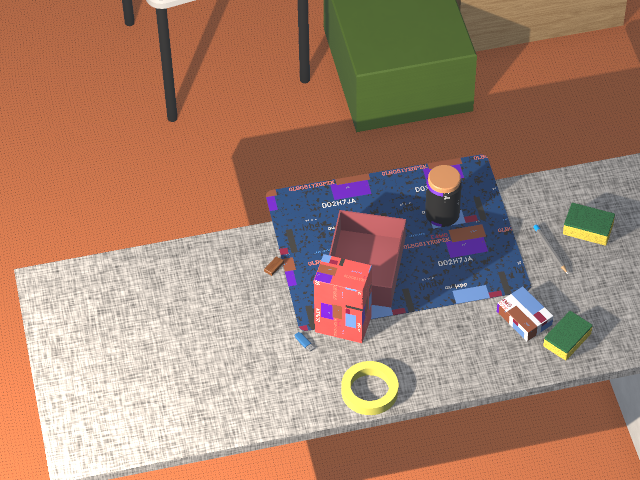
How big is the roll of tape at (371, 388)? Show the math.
Real size ≈ 10.8 cm
Edges: (341, 388), (397, 388)
Size in the image = 397 - 341 = 56 px
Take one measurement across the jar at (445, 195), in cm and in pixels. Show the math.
Real size ≈ 6.9 cm
Edges: (426, 195), (460, 196)
Size in the image = sqrt((460 - 426)^2 + (196 - 195)^2) = 34 px
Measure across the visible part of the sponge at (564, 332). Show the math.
Real size ≈ 6.4 cm
Edges: (556, 324), (579, 346)
Size in the image = sqrt((579 - 556)^2 + (346 - 324)^2) = 32 px
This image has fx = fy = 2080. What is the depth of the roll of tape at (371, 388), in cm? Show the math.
Depth = focal length * real size / size in the image = 2080 * 10.8 / 56 = 401.1 cm
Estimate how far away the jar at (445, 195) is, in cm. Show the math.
Depth = focal length * real size / size in the image = 2080 * 6.9 / 34 = 422.1 cm
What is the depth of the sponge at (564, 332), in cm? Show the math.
Depth = focal length * real size / size in the image = 2080 * 6.4 / 32 = 416.0 cm
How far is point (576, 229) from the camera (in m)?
4.24
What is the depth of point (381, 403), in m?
4.00
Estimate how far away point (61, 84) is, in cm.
566.1
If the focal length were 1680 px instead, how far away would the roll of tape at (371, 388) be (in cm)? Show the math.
Depth = focal length * real size / size in the image = 1680 * 10.8 / 56 = 324.0 cm
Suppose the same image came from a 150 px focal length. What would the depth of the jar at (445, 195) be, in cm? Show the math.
Depth = focal length * real size / size in the image = 150 * 6.9 / 34 = 30.4 cm
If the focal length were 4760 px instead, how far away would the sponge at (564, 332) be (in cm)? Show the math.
Depth = focal length * real size / size in the image = 4760 * 6.4 / 32 = 952.0 cm
